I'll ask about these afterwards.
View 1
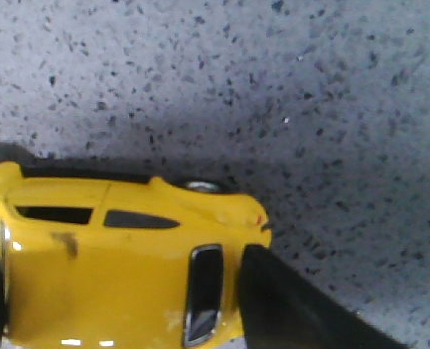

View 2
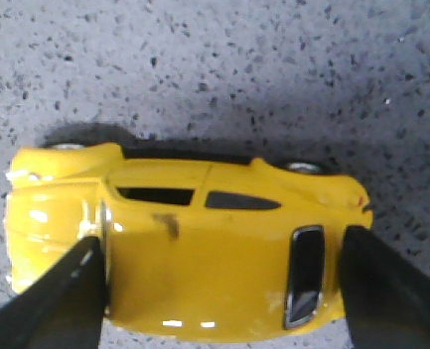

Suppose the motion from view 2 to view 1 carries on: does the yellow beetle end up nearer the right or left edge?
Left
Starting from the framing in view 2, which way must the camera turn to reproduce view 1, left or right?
Right
